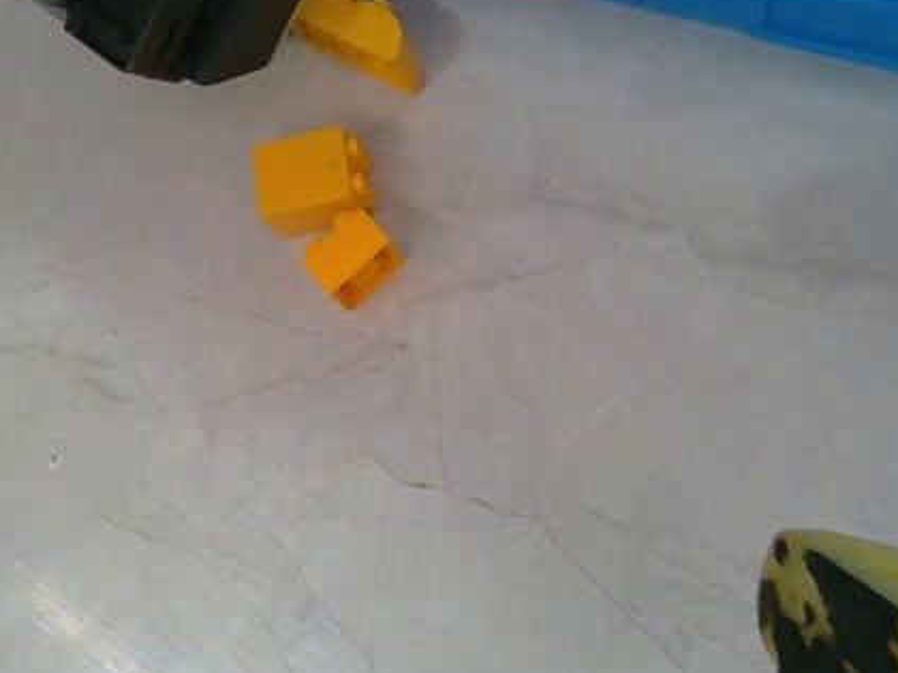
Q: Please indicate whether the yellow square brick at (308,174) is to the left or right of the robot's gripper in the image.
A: left
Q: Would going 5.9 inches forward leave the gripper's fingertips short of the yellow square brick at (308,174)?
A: Yes
